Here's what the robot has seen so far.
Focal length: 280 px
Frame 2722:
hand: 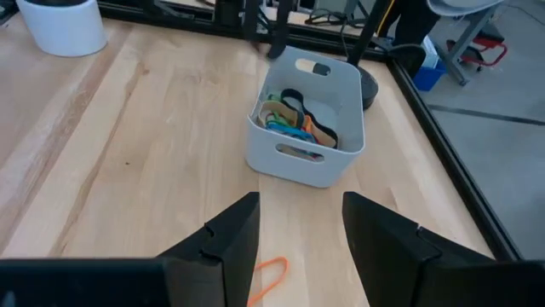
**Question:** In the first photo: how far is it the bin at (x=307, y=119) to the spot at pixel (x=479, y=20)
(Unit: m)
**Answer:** About 2.915m.

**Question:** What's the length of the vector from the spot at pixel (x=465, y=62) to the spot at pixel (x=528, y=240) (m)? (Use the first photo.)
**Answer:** Approximately 2.030m.

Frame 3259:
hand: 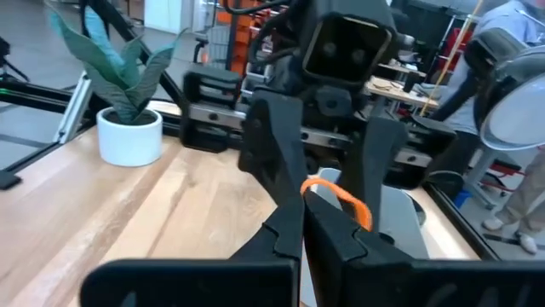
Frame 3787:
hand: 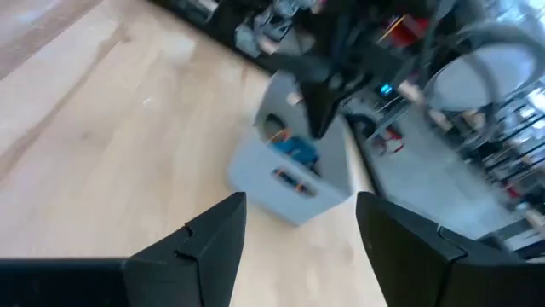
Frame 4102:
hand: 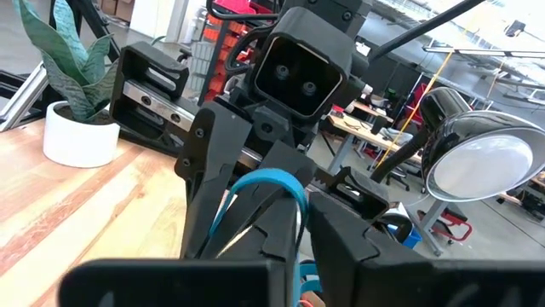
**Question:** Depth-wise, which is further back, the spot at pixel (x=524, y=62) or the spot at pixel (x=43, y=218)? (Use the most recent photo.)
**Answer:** The spot at pixel (x=524, y=62) lies farther out.

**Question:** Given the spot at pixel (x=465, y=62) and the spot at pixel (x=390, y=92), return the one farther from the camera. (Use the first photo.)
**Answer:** My answer is the spot at pixel (x=465, y=62).

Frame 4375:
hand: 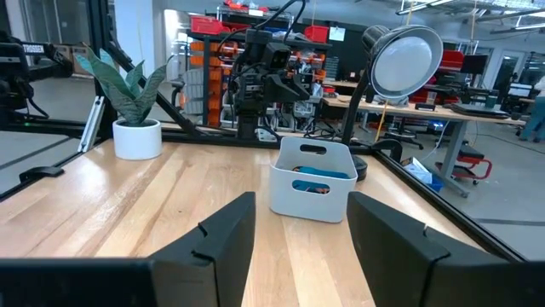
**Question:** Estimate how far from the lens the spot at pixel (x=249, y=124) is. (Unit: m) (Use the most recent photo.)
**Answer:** I'd estimate 0.746m.

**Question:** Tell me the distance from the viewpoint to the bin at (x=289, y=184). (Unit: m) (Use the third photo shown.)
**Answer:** Roughly 0.304m.

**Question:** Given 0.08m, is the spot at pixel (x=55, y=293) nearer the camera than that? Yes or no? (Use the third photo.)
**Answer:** Yes.

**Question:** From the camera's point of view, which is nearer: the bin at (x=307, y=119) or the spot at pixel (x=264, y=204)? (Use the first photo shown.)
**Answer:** The spot at pixel (x=264, y=204), by the look of it.

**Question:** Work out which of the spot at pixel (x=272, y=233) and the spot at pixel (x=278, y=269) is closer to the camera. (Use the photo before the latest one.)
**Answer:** Closer: the spot at pixel (x=278, y=269)

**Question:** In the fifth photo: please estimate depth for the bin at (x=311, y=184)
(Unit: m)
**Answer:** 0.432m from the camera.

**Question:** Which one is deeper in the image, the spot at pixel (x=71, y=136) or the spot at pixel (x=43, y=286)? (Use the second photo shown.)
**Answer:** The spot at pixel (x=71, y=136) is deeper.

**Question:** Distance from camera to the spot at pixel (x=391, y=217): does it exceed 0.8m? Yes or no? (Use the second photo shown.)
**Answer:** No.

